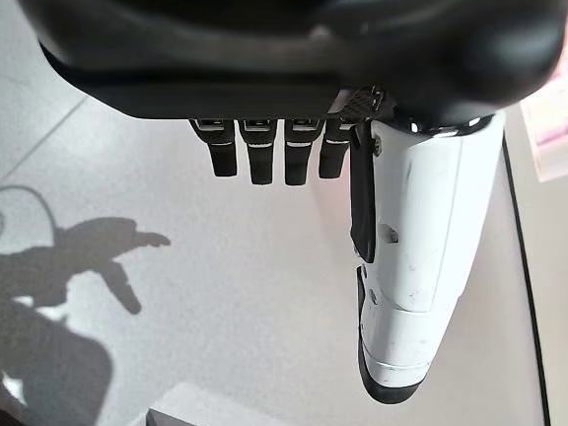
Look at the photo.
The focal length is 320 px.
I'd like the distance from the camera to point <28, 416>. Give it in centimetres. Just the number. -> 46.5
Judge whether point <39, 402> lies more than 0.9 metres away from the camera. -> No.
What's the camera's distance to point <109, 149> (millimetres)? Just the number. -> 592
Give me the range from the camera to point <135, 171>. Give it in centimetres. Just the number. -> 61.0
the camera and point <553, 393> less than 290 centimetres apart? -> Yes.
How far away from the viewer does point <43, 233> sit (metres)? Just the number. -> 0.514
